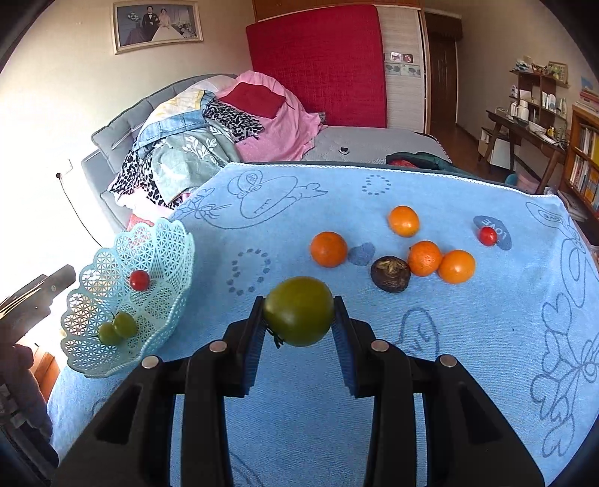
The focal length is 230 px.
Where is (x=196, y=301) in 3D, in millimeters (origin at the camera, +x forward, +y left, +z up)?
(232, 110, -61)

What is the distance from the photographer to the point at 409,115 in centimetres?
247.2

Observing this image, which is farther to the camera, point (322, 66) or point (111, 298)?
point (322, 66)

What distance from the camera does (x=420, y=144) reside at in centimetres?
150.7

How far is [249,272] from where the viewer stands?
0.25 m

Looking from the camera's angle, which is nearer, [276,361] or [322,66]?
[276,361]

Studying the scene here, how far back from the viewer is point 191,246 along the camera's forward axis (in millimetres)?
212

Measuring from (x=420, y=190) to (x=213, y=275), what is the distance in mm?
339

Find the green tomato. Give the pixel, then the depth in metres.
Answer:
[298,310], 0.096 metres

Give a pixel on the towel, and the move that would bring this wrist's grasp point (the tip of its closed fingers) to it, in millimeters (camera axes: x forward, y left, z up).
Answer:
[474, 337], offset (27, -167, -50)

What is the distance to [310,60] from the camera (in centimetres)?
221.9

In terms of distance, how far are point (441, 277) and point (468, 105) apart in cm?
470.4

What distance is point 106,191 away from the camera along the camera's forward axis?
1.09 m

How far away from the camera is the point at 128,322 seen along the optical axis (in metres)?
0.19

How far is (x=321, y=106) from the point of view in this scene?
2.56 meters

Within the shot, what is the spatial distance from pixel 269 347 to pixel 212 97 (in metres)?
1.59

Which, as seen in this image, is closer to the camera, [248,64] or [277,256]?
[277,256]

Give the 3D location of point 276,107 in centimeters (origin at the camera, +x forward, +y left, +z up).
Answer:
(148.6, 14.9, 101.9)

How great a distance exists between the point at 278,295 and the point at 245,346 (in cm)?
3.2
